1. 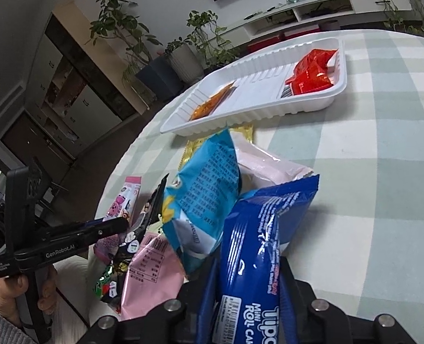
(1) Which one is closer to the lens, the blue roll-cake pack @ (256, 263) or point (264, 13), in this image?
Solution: The blue roll-cake pack @ (256, 263) sits closer.
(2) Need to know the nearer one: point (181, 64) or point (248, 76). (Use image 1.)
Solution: Point (248, 76).
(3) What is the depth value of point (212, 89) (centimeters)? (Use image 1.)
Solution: 45.4 cm from the camera.
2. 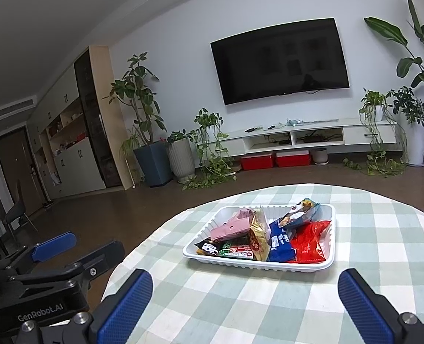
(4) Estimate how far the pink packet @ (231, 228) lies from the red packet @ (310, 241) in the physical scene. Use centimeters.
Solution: Around 14.4 cm.
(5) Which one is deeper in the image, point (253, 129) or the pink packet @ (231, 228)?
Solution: point (253, 129)
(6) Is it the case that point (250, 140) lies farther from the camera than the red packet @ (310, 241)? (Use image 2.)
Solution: yes
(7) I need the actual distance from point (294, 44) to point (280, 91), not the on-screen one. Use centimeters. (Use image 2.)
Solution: approx 54.4 cm
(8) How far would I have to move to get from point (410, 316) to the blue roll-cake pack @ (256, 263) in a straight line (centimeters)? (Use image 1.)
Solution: About 9.2 cm, straight-line.
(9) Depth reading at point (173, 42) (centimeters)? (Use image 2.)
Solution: 249.0 cm.
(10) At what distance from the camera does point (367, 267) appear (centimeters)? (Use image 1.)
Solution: It's about 9.8 cm away.
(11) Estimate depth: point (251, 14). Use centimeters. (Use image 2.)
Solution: Roughly 202.5 cm from the viewpoint.
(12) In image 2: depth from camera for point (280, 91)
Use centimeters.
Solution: The camera is 212.8 cm from point (280, 91).
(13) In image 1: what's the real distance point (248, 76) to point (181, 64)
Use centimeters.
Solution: 226.8 cm or so.
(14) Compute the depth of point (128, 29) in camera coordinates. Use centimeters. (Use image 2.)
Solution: Depth: 264.6 cm.
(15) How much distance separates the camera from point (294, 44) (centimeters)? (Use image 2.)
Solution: 189.9 cm, roughly.
